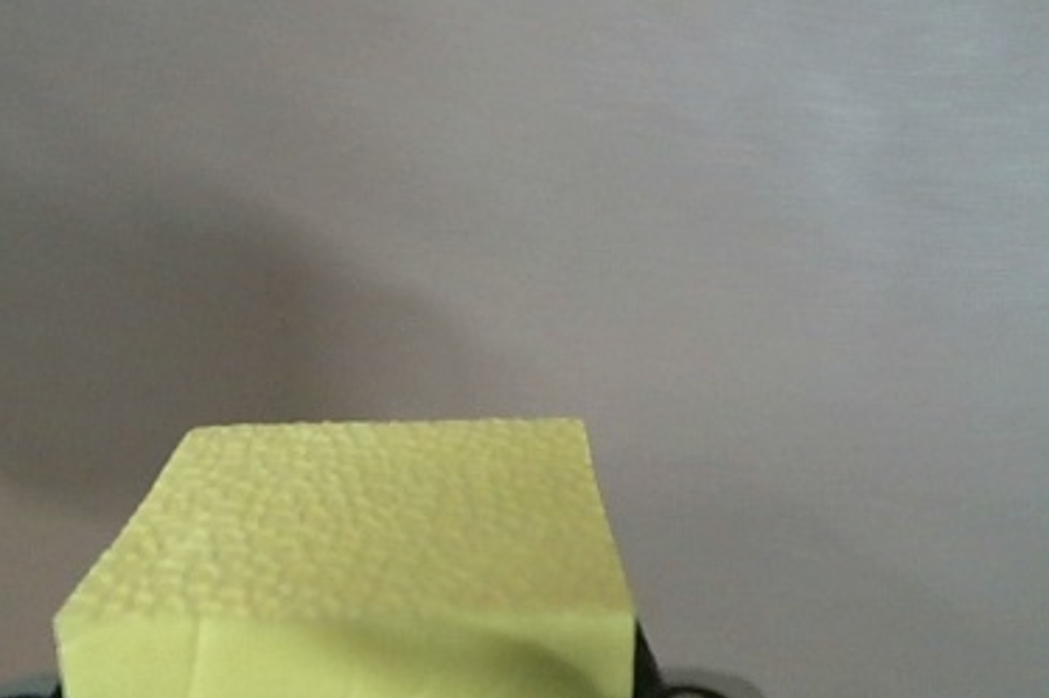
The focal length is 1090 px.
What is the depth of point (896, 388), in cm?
24.7
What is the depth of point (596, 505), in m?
0.127
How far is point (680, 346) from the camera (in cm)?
24.6
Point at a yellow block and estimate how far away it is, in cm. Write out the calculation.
Pixel: (349, 648)
Opposite edges: (60, 647), (632, 647)
Size in pixels = 632 - 60 = 572 px
True size ~ 5.6 cm
Distance = focal length * true size / size in pixels = 1090 * 5.6 / 572 = 10.7 cm
